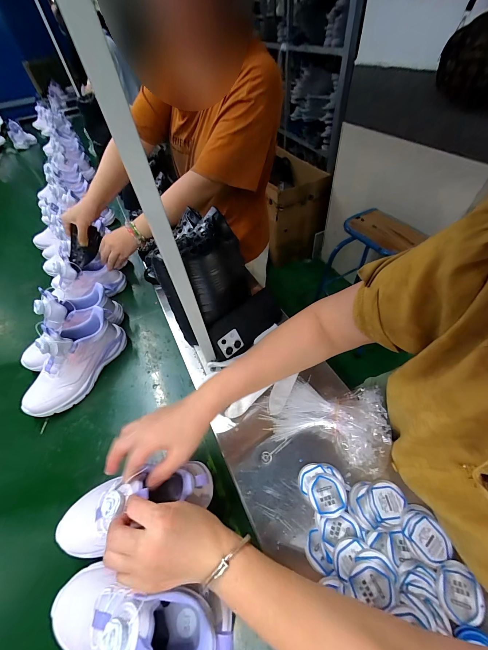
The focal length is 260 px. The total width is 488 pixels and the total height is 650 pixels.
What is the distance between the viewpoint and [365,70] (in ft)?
3.392

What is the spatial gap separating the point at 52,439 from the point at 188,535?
0.349m

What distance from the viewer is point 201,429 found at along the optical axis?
313 mm

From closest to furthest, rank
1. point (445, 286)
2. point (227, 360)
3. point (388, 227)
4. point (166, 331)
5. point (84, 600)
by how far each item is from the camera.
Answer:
point (445, 286) → point (84, 600) → point (227, 360) → point (166, 331) → point (388, 227)

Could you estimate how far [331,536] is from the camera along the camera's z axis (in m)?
0.320

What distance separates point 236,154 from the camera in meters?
0.555

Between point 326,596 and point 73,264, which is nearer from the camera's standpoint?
point 326,596

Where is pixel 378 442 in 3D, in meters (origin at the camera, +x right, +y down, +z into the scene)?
(0.198, 0.172, 0.380)

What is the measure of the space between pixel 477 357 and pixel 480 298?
1.96 inches

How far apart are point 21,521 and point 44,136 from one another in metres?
2.352

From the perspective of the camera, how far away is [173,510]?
10.55 inches

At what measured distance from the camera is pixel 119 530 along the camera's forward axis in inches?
10.11

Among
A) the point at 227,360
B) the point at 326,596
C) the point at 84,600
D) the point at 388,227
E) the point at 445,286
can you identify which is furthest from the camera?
the point at 388,227

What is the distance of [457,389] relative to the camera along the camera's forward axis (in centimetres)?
22.9

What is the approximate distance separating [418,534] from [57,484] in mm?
522

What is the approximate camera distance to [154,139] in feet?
2.282

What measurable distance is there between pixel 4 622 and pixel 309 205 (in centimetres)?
173.1

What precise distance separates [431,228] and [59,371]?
1.374 meters

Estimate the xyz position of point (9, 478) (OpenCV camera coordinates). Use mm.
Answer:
(-386, 252, 425)

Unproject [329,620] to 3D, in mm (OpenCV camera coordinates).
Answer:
(75, 261, 228)

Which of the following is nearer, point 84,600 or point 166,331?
point 84,600

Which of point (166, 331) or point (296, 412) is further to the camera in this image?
point (166, 331)

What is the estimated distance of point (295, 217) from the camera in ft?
5.047
